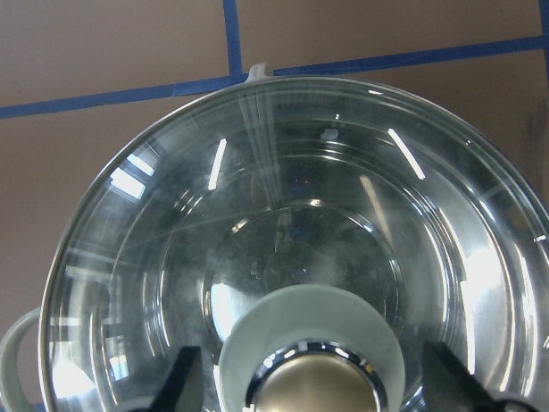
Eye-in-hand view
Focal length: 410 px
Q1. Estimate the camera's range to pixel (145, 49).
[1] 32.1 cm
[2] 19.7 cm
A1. 1

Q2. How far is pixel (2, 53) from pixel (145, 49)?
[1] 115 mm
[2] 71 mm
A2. 1

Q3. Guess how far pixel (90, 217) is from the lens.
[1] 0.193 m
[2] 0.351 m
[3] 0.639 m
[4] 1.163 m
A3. 1

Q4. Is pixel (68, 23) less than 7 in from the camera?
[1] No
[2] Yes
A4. 1

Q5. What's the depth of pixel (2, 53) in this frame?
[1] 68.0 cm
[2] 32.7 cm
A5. 2

